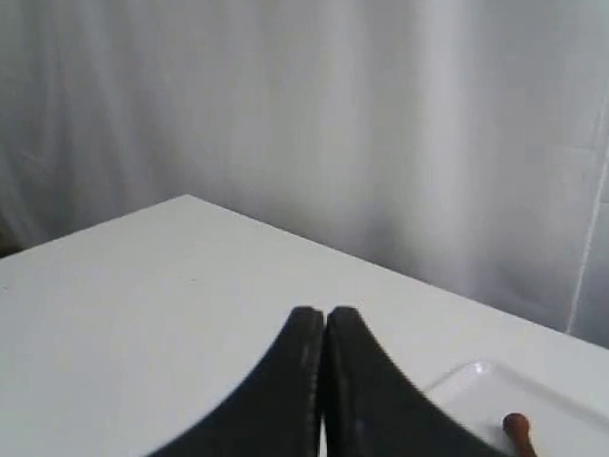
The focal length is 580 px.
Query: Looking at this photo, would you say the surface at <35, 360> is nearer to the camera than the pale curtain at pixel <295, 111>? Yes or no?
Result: yes
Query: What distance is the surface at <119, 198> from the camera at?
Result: approx. 1.508 m
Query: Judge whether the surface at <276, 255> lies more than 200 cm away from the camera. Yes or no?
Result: no
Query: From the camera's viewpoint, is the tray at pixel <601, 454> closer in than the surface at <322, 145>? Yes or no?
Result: yes
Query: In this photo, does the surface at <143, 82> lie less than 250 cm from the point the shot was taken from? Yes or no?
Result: yes
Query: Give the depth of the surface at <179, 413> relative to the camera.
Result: approx. 0.647 m
